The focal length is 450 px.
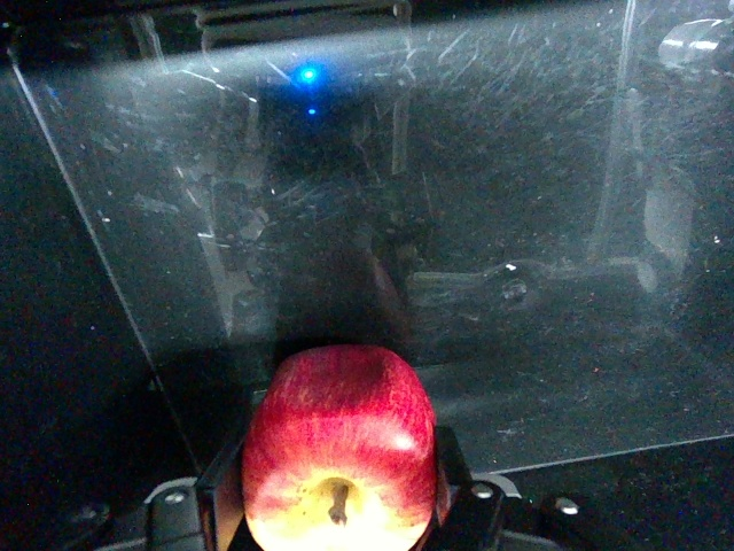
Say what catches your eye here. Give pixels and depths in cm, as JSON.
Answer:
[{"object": "red apple", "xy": [340, 443], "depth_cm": 12.6}, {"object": "glossy box floor", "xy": [516, 230], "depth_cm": 16.7}]

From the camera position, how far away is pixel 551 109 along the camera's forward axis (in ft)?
0.483

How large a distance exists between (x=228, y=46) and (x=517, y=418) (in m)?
0.195

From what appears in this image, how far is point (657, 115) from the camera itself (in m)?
0.150

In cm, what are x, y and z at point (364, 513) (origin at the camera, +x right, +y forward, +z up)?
(-0.2, 13.1, -6.9)

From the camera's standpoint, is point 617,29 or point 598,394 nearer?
point 617,29

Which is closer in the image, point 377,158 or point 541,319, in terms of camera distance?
point 377,158

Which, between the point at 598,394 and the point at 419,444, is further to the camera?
the point at 598,394

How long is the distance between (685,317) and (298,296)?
0.168 metres

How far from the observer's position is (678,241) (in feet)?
0.573

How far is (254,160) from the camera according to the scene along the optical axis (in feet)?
0.482

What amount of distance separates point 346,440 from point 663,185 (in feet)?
0.476

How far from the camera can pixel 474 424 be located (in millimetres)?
213

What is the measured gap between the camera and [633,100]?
0.147 meters

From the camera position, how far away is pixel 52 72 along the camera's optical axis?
0.129 m

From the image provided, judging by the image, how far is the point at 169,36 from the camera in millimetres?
127

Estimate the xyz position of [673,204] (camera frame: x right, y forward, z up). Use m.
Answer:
(0.115, 0.167, 0.029)

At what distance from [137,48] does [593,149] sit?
15.0 cm
